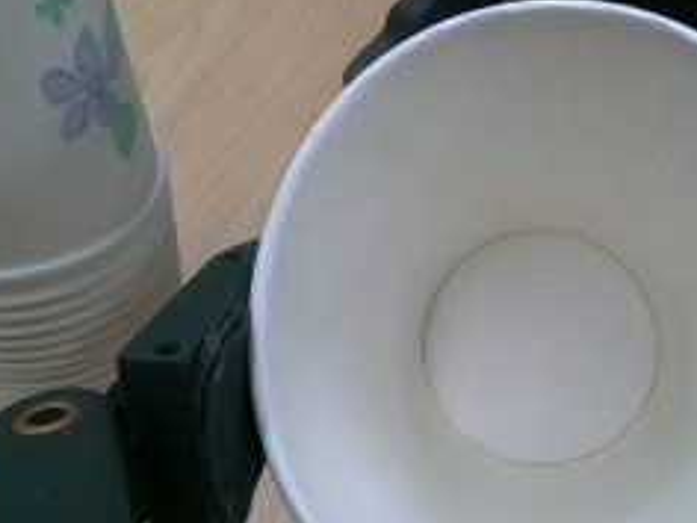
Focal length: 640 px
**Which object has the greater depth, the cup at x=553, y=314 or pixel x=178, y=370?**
the cup at x=553, y=314

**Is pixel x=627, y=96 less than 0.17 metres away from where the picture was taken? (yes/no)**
yes

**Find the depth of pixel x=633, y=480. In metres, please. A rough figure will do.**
around 0.09 metres

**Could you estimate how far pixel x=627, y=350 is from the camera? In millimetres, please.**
around 110 millimetres

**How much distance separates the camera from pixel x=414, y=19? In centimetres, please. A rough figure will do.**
around 15 centimetres

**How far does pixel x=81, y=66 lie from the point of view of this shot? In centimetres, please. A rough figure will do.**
around 14 centimetres

